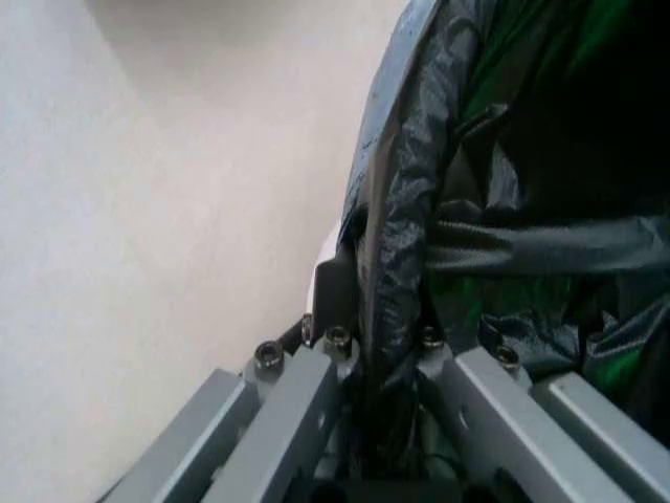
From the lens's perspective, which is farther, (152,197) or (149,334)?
(149,334)

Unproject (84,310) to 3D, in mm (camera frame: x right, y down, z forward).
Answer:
(-241, 41, 328)

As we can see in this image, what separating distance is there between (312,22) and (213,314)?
0.881 ft

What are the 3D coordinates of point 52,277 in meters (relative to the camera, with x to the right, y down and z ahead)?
(-0.250, 0.015, 0.303)

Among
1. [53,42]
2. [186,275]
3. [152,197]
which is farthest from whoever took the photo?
[186,275]

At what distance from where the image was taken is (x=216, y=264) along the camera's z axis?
15.17 inches

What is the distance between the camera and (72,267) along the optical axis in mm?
309

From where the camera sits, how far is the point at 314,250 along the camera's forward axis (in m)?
0.456

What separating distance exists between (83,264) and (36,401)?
0.124m

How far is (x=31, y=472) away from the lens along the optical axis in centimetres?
36.3

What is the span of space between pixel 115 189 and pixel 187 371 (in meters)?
0.194

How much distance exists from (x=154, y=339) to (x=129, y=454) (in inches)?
5.28

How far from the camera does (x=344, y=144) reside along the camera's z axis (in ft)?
1.354

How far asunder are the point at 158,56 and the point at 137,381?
10.61 inches

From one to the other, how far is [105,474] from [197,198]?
0.291 metres

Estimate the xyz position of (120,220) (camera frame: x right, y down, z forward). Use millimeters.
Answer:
(-196, -24, 315)

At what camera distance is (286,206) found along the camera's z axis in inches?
15.95

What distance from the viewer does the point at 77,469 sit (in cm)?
39.1

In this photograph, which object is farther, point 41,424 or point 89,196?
point 41,424

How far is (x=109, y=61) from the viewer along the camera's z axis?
0.866 feet

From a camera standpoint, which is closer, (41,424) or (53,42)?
(53,42)

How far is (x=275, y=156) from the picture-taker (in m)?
0.373

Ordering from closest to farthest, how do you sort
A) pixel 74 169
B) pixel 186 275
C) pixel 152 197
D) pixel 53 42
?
pixel 53 42 < pixel 74 169 < pixel 152 197 < pixel 186 275
